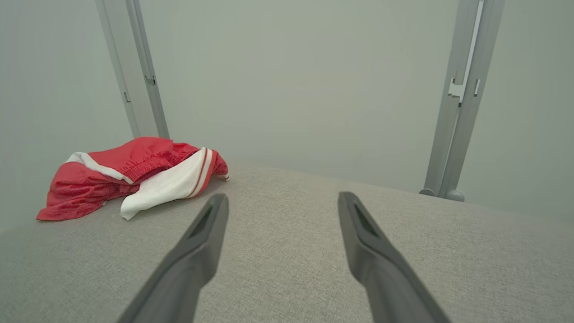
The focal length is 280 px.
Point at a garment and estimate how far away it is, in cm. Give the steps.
Pixel: (100, 176)
Endpoints: (46, 198), (221, 158)
Size in the image = sqrt((221 - 46)**2 + (198 - 158)**2) = 180 px
Real size ~ 27.3 cm
Depth = focal length * real size / size in the image = 280 * 27.3 / 180 = 42.5 cm
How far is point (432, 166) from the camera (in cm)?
59.6
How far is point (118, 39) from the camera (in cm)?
86.0
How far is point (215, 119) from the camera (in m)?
0.878
